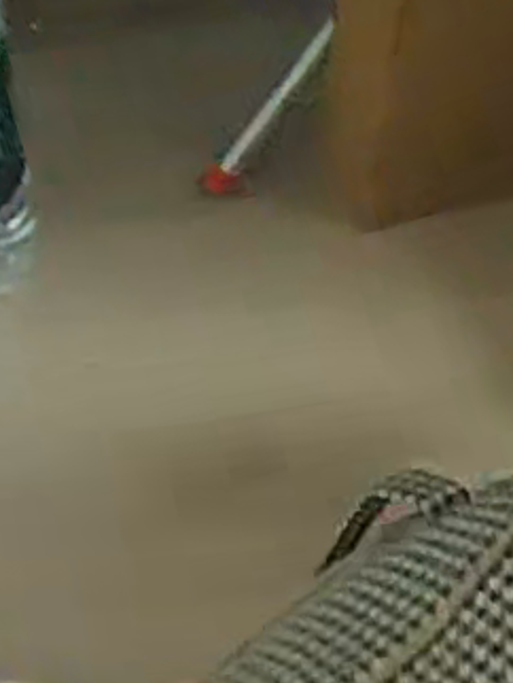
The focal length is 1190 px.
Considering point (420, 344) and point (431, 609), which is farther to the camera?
point (420, 344)

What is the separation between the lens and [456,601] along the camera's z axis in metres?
0.39

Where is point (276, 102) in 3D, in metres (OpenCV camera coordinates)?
(0.013, -0.162, 0.812)

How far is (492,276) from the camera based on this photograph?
0.81 m

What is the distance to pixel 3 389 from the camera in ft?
2.54

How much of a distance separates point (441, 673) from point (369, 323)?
0.44m

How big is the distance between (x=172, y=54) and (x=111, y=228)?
189mm

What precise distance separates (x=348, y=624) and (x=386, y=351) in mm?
399

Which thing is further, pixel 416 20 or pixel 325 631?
pixel 416 20

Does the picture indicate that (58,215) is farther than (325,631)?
Yes

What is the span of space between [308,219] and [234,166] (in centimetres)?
6.8

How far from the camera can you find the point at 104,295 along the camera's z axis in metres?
0.76

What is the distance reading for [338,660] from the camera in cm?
38.7

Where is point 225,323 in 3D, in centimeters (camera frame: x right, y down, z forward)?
(-2.0, -1.2, 77.3)

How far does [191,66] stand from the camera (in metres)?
0.90

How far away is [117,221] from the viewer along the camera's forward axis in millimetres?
761

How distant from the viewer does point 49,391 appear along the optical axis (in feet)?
2.55

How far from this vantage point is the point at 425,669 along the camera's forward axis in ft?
1.23

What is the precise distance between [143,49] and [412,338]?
0.947 feet

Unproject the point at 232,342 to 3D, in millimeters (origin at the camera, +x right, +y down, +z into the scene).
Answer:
(-16, 1, 772)

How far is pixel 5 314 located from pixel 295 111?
24.5 cm
